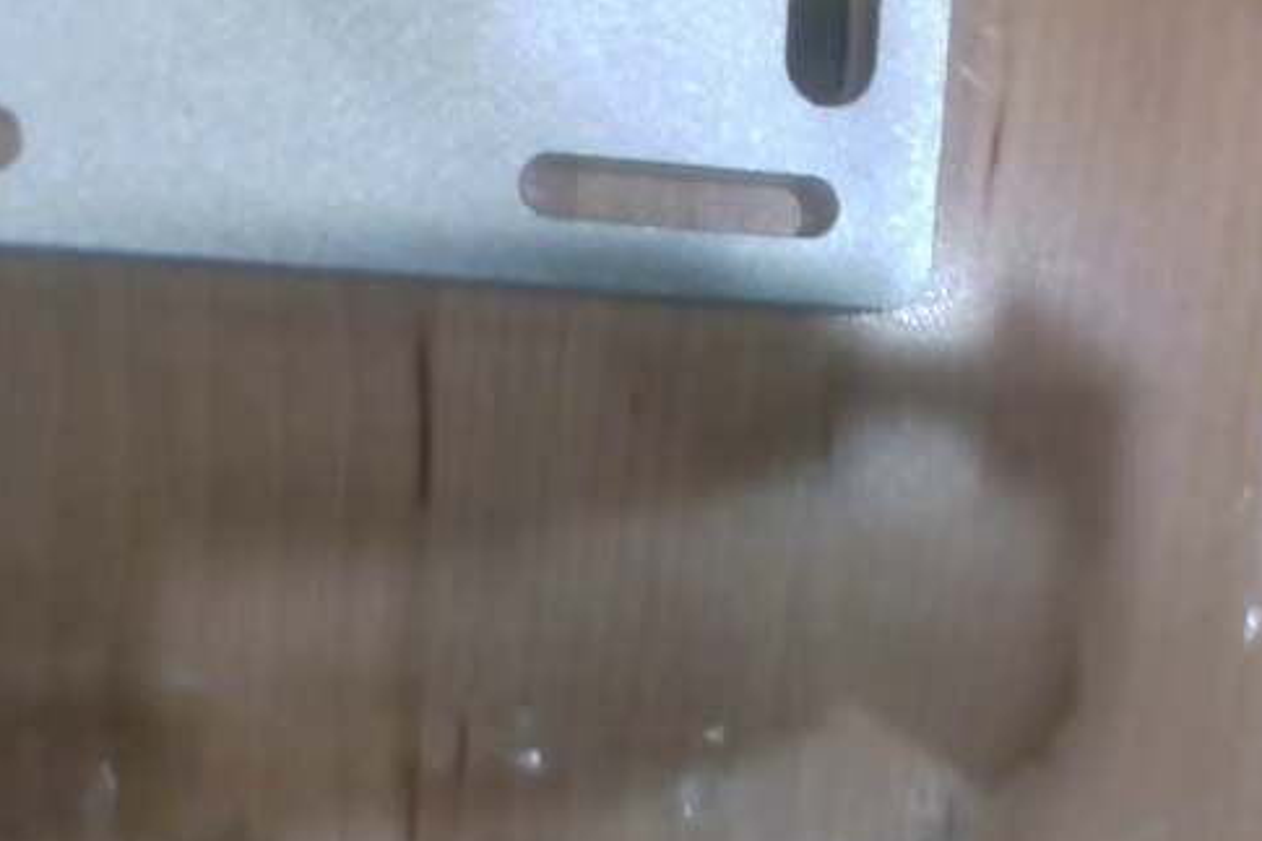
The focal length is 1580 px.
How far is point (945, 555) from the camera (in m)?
0.170
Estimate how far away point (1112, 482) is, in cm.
17.2
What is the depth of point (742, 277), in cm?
15.5
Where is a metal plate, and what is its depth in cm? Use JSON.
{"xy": [256, 110], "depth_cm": 14.5}
